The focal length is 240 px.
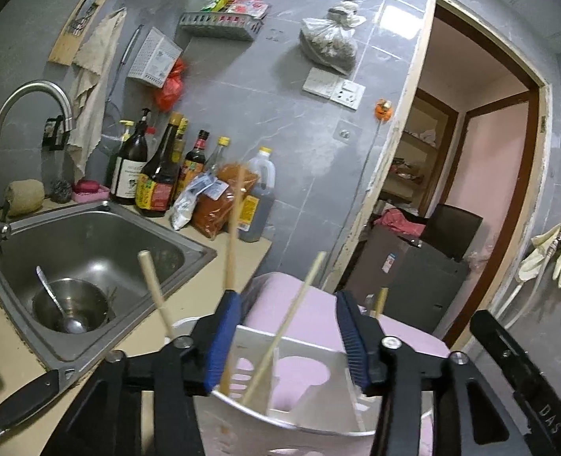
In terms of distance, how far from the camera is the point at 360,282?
1420 mm

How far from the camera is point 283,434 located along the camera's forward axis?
0.088 metres

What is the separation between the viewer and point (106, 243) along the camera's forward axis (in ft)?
1.604

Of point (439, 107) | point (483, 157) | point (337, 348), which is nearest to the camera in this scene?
point (337, 348)

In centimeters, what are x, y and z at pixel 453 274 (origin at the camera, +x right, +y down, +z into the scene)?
(95.0, 24.8, 107.0)

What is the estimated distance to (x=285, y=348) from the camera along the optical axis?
16.3 cm

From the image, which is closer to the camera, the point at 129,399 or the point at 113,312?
the point at 129,399

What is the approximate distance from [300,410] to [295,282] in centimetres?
34.6

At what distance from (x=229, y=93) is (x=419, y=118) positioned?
6.094 ft

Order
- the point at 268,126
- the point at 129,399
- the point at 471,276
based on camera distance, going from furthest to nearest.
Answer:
the point at 471,276
the point at 268,126
the point at 129,399

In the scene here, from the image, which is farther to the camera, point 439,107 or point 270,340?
point 439,107

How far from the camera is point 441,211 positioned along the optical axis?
140.5cm

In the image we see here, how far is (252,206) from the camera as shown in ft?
2.044

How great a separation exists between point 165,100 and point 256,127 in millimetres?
308

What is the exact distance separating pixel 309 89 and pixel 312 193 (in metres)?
0.316

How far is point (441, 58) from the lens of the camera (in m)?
1.276

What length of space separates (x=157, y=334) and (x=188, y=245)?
273 mm

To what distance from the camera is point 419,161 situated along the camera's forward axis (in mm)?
1840

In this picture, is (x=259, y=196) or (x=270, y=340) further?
(x=259, y=196)

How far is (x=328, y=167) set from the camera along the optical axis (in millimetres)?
681

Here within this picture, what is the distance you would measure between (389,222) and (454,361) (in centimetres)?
180.7

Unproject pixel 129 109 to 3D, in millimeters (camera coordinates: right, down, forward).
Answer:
(-450, -356, 557)

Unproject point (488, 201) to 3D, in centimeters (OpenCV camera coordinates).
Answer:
(124.4, -16.8, 104.6)
